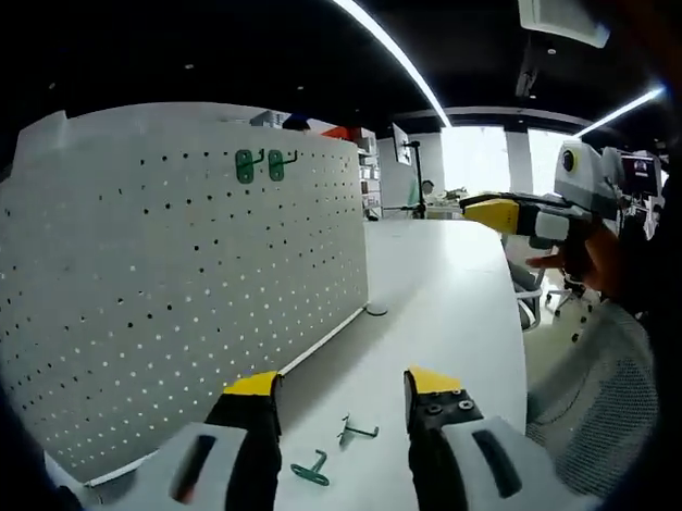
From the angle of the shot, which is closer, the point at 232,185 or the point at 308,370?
the point at 232,185

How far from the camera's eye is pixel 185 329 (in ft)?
0.67

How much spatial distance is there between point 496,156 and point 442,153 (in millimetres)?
1442

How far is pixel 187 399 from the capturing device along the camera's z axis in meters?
0.20

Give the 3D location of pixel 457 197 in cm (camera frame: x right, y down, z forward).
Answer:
(198.1, -101.0, 349.7)

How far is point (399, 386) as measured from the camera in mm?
286

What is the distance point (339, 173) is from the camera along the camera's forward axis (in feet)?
1.34

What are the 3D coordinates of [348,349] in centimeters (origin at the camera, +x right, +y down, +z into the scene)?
(1.4, 16.8, 38.8)

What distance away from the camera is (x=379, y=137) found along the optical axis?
17.918ft

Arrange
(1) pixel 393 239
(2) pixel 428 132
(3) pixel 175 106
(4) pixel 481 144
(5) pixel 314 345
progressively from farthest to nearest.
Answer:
(2) pixel 428 132 > (4) pixel 481 144 > (3) pixel 175 106 > (1) pixel 393 239 > (5) pixel 314 345

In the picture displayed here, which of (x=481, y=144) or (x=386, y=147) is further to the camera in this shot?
(x=386, y=147)

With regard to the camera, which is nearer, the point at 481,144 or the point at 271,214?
the point at 271,214

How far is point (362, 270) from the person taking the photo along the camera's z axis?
508mm

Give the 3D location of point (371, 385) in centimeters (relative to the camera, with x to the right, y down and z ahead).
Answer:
(4.5, 18.9, 29.6)

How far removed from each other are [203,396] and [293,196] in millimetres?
306

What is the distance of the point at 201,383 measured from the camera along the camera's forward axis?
0.709 feet

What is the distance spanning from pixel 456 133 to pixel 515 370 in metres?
6.14

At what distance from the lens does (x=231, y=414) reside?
6.1cm

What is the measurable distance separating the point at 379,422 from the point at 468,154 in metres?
6.07

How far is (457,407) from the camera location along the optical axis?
0.219 feet

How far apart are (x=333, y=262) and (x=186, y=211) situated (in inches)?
10.64

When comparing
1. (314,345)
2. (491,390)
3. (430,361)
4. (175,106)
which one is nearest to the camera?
(491,390)

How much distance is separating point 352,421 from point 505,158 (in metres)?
6.22
